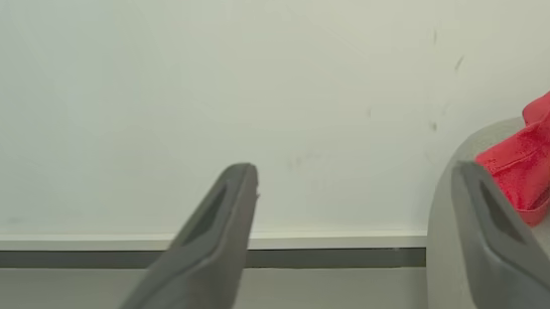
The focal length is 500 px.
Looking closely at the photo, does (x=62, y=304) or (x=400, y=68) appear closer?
(x=400, y=68)

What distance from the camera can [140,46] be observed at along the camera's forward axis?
2.279ft

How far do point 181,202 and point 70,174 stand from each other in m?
0.174

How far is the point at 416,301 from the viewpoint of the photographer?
716 millimetres

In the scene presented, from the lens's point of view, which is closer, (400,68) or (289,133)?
(400,68)

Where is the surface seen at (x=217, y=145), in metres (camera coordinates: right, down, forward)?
(-0.081, -0.013, 0.740)

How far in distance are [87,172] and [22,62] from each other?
17.7 cm

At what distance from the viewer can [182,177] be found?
30.64 inches

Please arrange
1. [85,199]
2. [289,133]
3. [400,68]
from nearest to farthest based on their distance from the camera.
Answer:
[400,68] < [289,133] < [85,199]

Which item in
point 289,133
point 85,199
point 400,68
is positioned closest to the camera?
point 400,68

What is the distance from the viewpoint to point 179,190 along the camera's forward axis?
2.592 feet

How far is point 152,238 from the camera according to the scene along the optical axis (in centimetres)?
84.0

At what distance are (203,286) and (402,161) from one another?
0.630 m

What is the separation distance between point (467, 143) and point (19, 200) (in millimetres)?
712

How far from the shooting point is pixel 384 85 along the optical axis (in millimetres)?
642

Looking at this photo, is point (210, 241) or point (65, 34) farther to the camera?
point (65, 34)

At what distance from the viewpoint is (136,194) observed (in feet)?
2.658

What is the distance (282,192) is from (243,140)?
0.100 meters

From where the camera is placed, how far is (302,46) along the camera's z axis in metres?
0.644

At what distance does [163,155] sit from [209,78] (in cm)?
14.8

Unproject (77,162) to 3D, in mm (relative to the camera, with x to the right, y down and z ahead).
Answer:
(-293, 13, 805)

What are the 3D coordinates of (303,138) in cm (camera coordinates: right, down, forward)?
(4.1, -2.3, 70.4)

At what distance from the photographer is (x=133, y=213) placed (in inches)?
32.65
